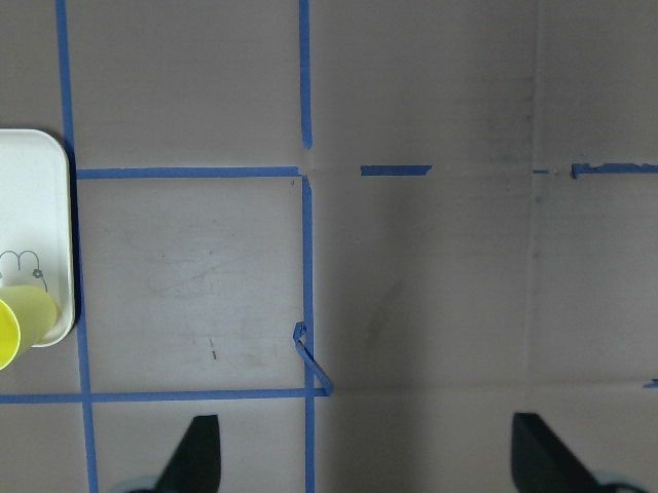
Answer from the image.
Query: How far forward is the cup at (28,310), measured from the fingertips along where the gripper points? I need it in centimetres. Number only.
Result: 28
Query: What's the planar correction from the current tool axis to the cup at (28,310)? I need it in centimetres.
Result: 29 to the left; 3 down
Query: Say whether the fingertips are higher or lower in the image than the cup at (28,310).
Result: lower
